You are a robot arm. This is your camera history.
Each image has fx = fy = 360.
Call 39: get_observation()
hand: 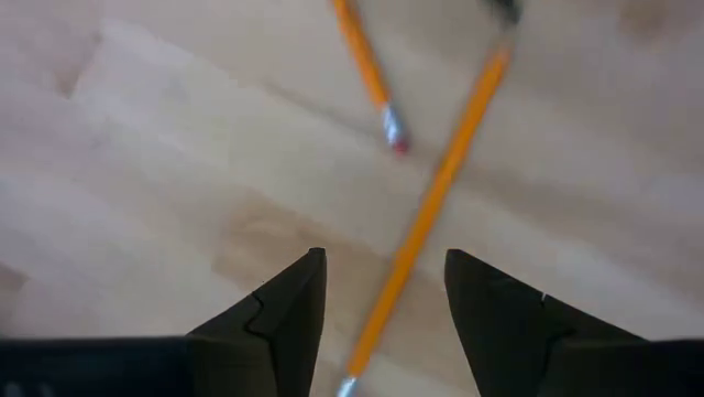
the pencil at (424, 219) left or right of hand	right
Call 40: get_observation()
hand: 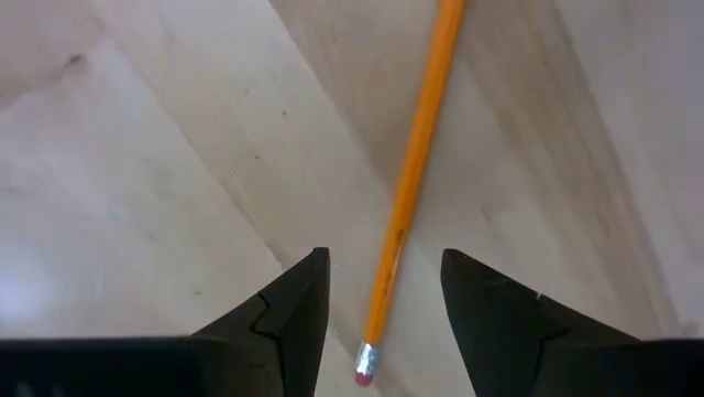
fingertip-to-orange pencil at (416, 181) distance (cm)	3
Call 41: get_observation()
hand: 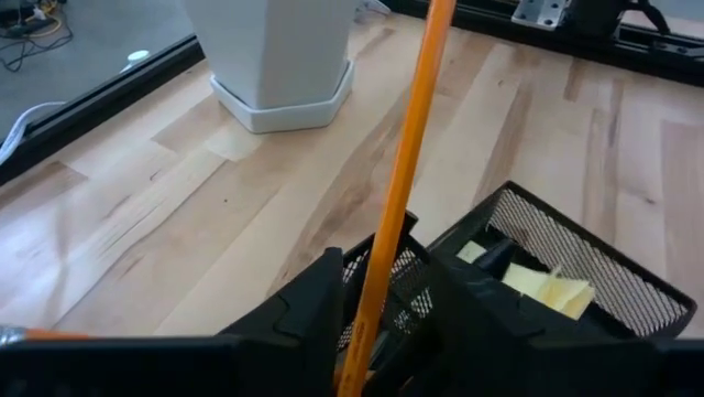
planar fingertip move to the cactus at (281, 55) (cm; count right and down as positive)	-6, -7
